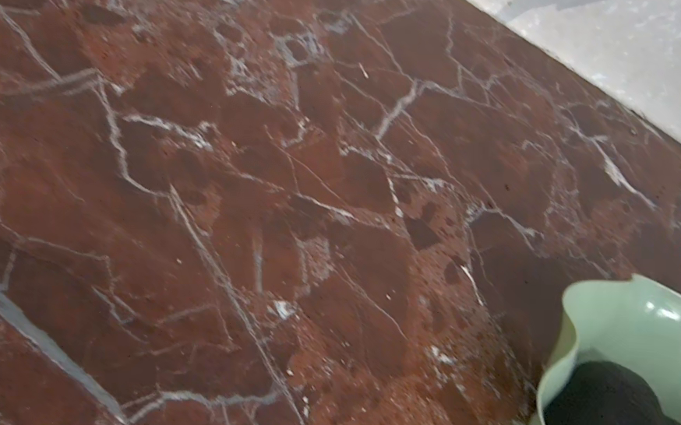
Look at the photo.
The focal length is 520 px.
| proximity winner the point at (100, 183) vs the point at (301, 234) | the point at (100, 183) |
| camera depth of the point at (631, 258) | 52 cm |
| distance from the point at (301, 234) to the point at (631, 258) | 33 cm |
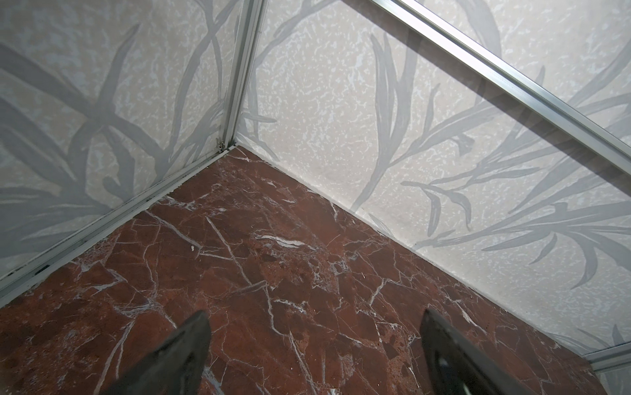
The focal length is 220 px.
| proximity winner the point at (315, 213) vs the point at (131, 119) | the point at (131, 119) |
| camera depth of the point at (390, 162) | 54 cm |
| distance from the point at (500, 73) to the point at (478, 241) | 38 cm |
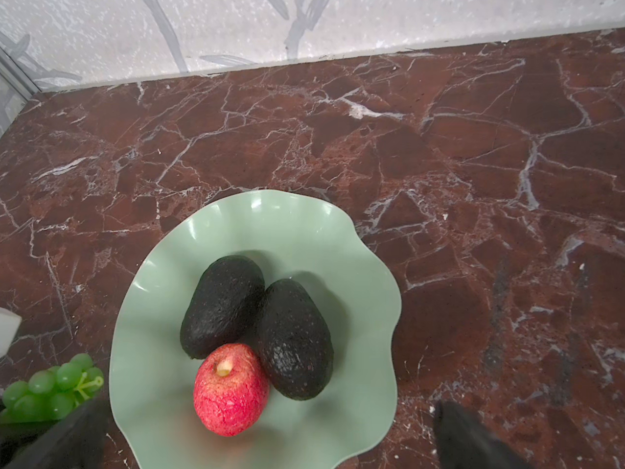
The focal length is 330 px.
| proximity winner the point at (170, 51) vs the point at (415, 59) | the point at (415, 59) |
| camera depth of the point at (389, 215) | 34 cm |
| distance from the point at (389, 215) to the point at (240, 284) | 16 cm |
